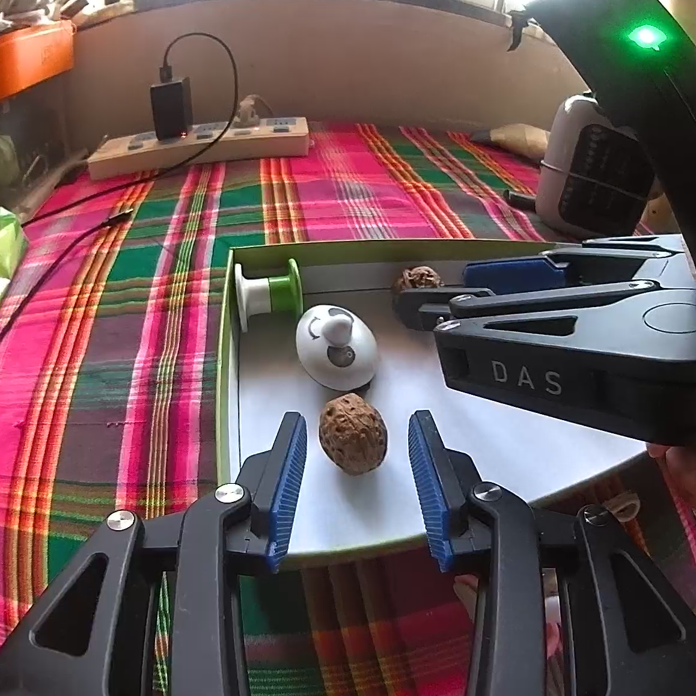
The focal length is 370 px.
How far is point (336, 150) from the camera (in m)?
0.382
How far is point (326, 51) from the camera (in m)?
0.408
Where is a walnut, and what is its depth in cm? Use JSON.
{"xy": [350, 424], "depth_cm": 12.5}
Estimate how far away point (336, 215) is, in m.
0.272
